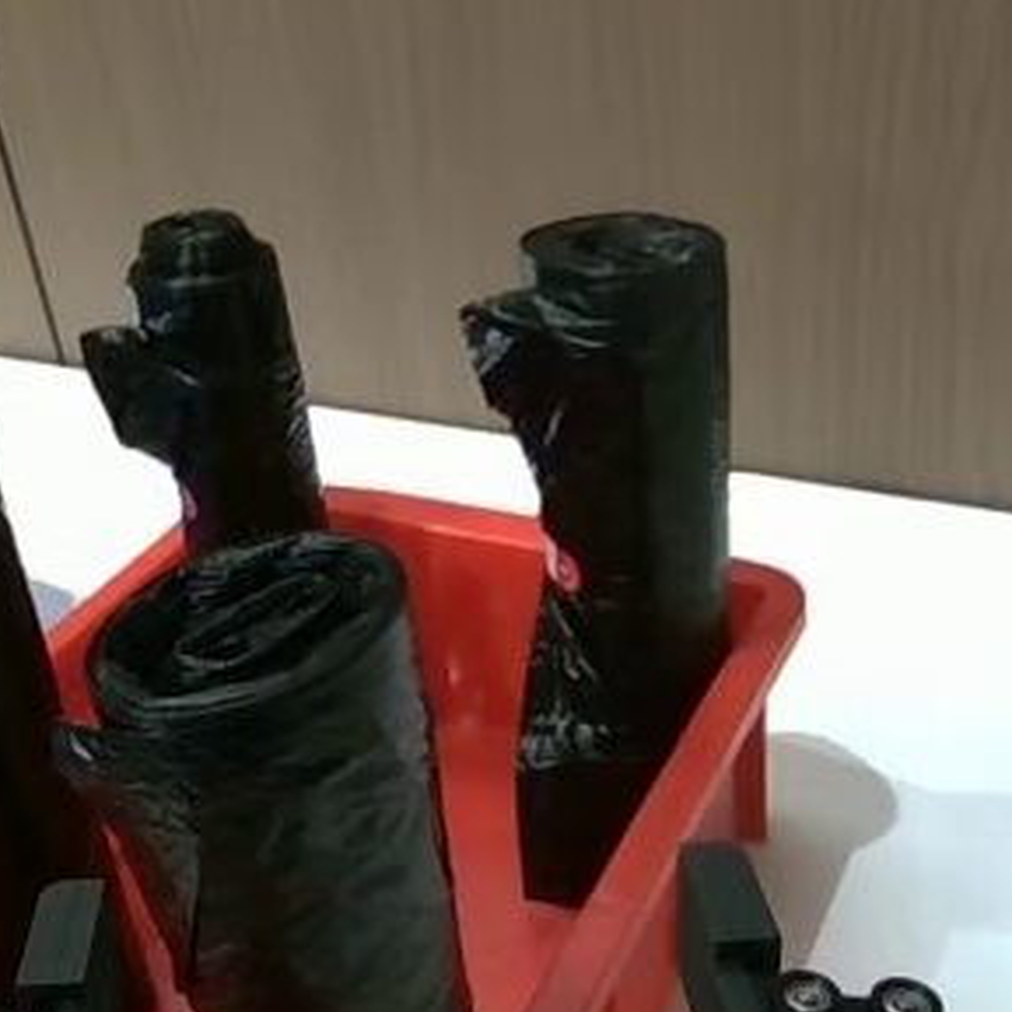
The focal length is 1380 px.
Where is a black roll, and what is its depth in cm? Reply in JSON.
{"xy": [201, 386], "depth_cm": 34.7}
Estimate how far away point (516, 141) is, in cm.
51.3
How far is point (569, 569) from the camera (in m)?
0.317
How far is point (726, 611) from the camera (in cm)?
31.8
